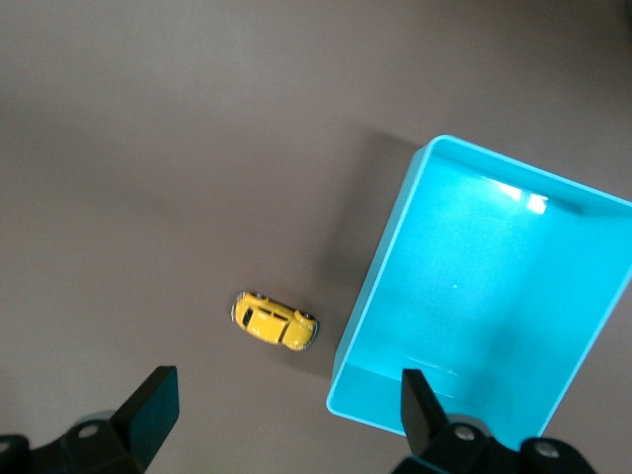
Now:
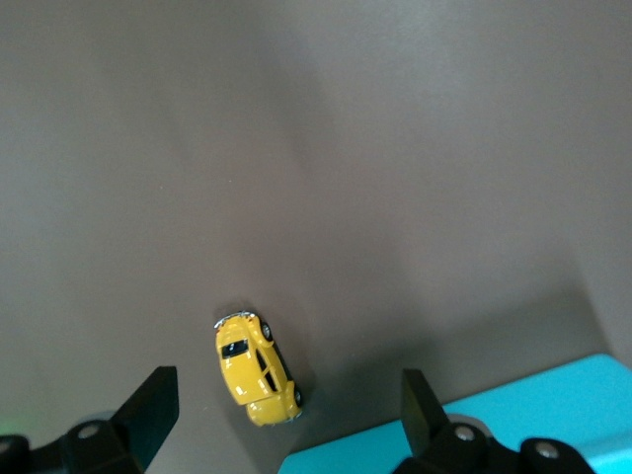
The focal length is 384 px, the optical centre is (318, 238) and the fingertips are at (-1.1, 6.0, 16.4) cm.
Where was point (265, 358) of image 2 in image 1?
[267, 308]
